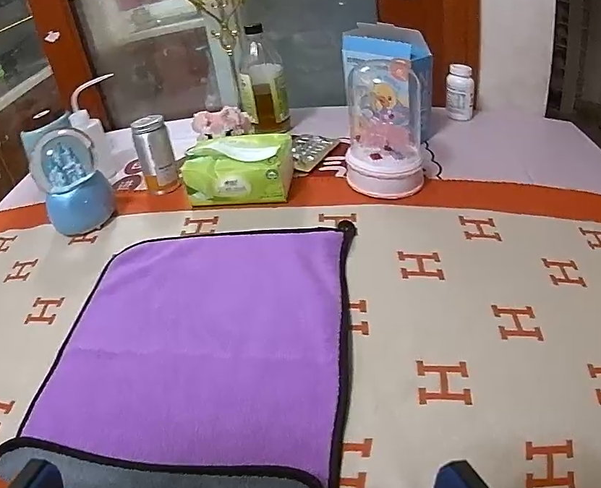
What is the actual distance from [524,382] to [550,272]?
165 millimetres

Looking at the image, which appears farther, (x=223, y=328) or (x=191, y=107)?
(x=191, y=107)

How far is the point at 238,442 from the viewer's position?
0.316 m

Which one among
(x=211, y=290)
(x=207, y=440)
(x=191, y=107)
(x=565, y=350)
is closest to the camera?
(x=207, y=440)

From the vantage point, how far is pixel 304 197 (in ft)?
1.931

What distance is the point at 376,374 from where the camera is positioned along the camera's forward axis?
0.363m

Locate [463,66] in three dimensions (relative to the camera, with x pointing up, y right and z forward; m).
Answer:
(0.337, 0.304, 0.737)

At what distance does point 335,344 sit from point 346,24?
68.0 centimetres

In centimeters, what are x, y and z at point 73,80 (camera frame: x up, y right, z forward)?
(38.8, -48.2, 84.7)

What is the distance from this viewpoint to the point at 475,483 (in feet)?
0.301

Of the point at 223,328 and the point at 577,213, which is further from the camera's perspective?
the point at 577,213

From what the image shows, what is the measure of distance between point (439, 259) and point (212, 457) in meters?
0.315

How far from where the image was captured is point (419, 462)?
11.64 inches

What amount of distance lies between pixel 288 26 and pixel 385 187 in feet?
1.505

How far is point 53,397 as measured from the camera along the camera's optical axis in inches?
14.05

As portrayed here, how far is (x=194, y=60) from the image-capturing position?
86.7 cm

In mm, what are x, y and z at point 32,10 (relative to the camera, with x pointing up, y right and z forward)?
(542, -540, 731)

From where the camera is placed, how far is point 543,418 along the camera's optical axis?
311 millimetres

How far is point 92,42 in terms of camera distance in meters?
0.827

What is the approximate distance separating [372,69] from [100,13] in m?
0.629

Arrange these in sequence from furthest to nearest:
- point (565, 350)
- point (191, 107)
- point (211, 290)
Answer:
point (191, 107), point (211, 290), point (565, 350)

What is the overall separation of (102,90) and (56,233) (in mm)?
458

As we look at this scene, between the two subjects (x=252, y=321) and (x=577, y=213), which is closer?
(x=252, y=321)
